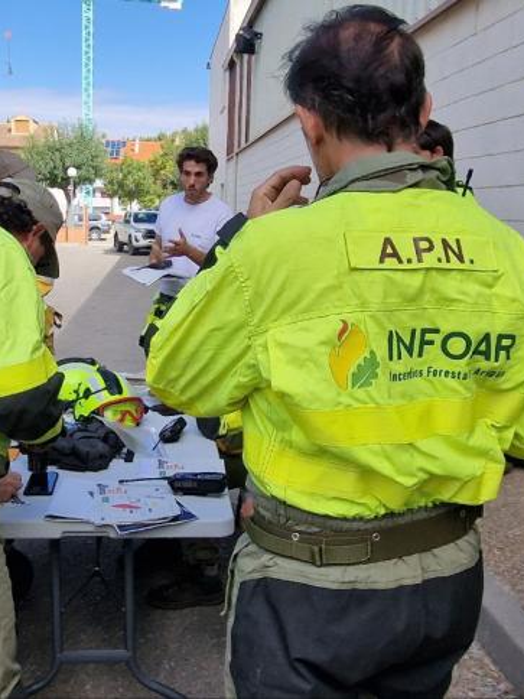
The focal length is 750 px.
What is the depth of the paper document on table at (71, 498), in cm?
287.1
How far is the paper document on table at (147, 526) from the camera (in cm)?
264.8
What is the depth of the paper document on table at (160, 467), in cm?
322.8
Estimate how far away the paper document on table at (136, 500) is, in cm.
283.8
